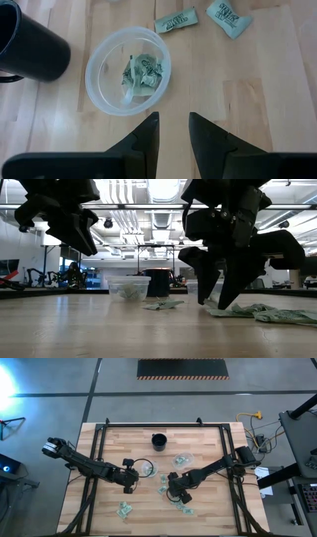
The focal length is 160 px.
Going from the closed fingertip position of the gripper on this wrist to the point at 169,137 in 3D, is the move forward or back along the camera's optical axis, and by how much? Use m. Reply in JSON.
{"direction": "forward", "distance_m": 0.092}

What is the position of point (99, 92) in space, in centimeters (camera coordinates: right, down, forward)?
(-7.4, 0.2, 19.6)

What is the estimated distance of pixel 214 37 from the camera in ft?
0.704

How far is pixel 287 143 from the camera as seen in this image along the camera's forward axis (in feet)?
0.543

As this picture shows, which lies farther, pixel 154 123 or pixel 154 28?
pixel 154 28

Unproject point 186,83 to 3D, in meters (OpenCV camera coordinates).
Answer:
(0.034, -0.009, 0.211)

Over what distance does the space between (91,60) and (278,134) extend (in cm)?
22.9

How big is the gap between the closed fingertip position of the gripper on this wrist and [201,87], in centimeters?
10.7

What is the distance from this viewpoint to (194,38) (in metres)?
0.222

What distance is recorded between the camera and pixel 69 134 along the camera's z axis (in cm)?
24.6

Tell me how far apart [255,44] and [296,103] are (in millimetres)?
81

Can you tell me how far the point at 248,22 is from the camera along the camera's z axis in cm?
20.5

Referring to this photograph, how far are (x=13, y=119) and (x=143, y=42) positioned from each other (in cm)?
27.5

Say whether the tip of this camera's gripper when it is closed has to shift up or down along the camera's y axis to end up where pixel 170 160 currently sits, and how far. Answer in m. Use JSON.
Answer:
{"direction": "down", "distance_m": 0.066}

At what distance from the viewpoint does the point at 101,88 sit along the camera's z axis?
0.203 m

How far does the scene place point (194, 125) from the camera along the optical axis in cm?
9.0

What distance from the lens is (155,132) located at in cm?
7.9

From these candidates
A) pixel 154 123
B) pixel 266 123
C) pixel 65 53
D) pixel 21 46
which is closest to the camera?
pixel 154 123

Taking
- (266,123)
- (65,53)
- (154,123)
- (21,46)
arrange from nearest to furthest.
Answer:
(154,123)
(266,123)
(21,46)
(65,53)

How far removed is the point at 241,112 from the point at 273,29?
0.110m

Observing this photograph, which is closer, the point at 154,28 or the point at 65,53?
the point at 154,28

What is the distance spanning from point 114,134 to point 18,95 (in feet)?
0.729

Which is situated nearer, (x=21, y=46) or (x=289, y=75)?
(x=289, y=75)

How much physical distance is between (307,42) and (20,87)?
0.454m

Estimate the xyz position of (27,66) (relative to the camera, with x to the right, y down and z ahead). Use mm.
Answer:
(-192, -34, 229)

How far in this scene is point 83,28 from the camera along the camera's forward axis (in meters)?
0.290

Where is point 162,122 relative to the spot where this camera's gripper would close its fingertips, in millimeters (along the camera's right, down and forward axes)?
(-6, 21, 99)
